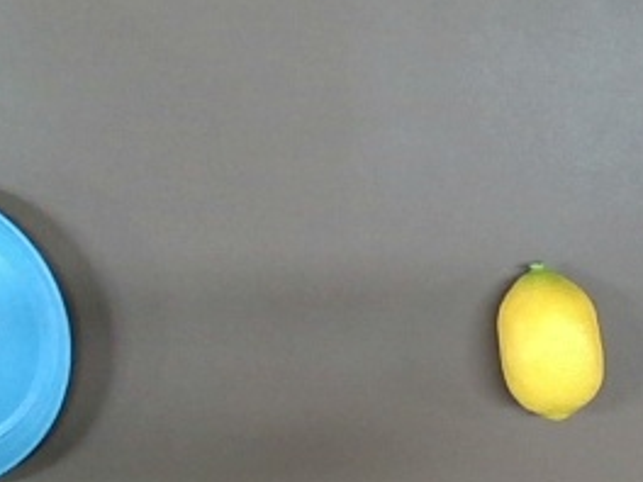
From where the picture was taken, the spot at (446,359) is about 0.582 m away.
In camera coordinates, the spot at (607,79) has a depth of 0.552 m.
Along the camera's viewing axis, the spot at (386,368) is 0.590 m out.
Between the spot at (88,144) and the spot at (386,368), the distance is 0.229 m.
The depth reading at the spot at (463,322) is 0.579 m.
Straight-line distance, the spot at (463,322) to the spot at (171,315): 0.184 m.
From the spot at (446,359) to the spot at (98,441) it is 0.234 m.
